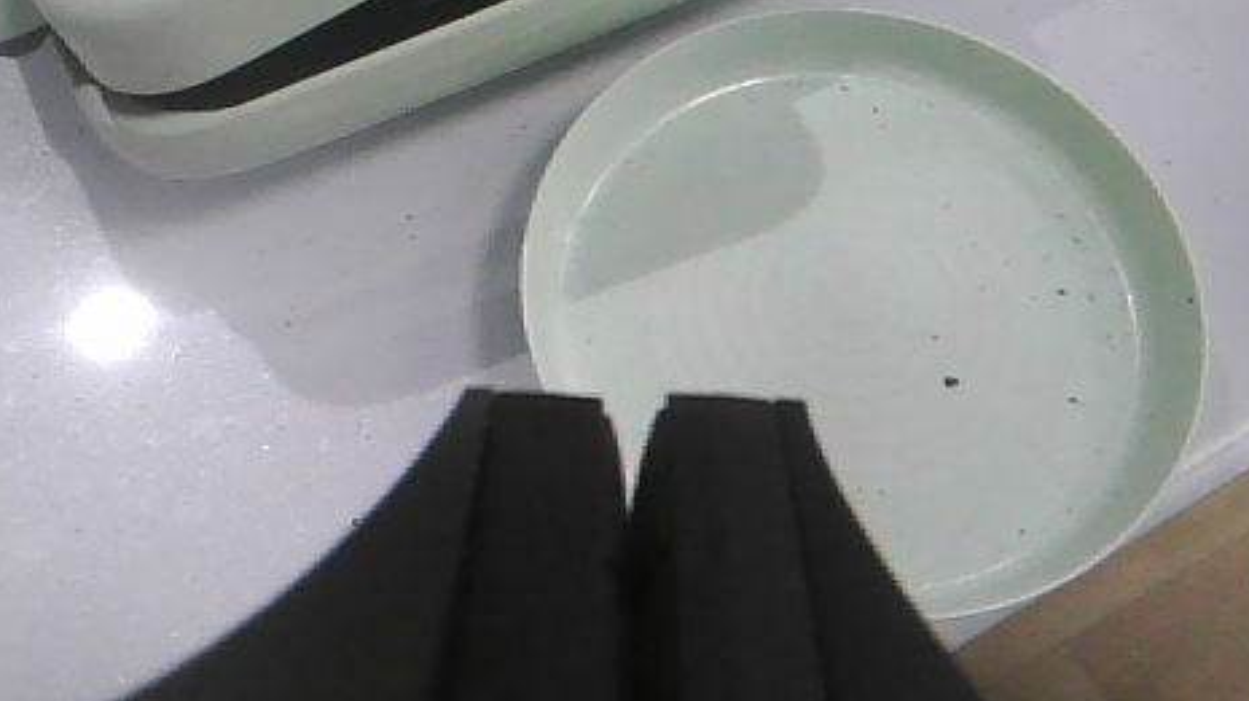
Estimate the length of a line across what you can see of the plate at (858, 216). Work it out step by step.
Actual size: about 18.4 cm
Edge pixels: (571, 130), (1183, 444)
Apparent size = sqrt((1183 - 571)^2 + (444 - 130)^2) = 688 px
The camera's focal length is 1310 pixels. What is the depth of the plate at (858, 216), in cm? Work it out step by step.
Depth = focal length * actual size / apparent size = 1310 * 18.4 / 688 = 35.0 cm
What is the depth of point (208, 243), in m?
0.379
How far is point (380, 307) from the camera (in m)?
0.371
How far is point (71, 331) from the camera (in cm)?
36.4
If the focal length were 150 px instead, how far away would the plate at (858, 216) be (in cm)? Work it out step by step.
Depth = focal length * actual size / apparent size = 150 * 18.4 / 688 = 4.0 cm
